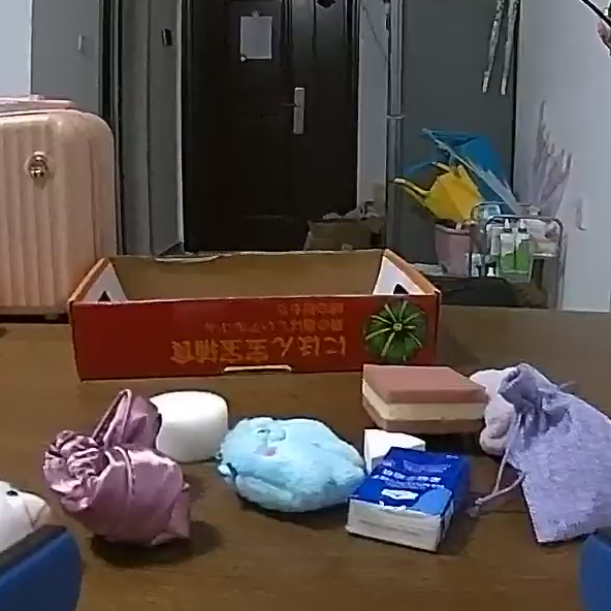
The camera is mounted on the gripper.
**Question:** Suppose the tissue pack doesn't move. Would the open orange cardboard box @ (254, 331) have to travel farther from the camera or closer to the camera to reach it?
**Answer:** Closer.

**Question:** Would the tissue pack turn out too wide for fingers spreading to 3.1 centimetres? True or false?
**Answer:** True.

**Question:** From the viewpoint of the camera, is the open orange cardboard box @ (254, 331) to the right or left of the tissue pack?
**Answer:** Left.

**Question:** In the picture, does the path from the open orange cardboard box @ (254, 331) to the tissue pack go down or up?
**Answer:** Down.

